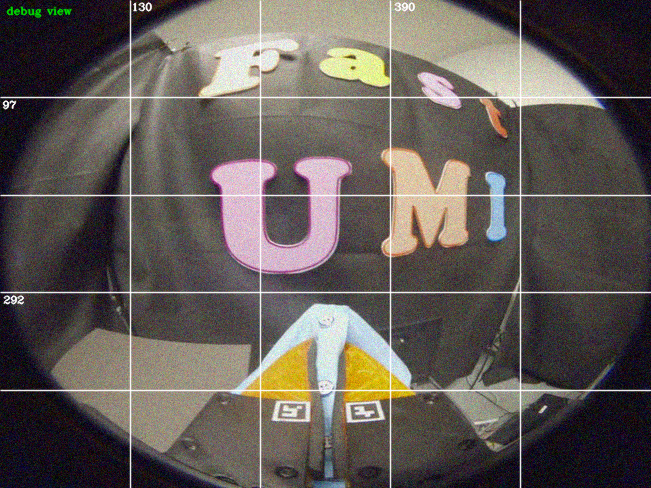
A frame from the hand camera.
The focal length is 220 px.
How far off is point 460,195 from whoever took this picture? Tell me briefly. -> Around 643 millimeters.
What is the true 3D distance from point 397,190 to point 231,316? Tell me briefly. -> approx 605 millimeters
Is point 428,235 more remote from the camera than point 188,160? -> Yes
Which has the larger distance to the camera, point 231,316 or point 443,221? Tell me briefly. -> Point 443,221 is deeper.
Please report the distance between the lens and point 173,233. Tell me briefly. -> Its depth is about 486 millimeters.
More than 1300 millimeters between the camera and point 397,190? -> No
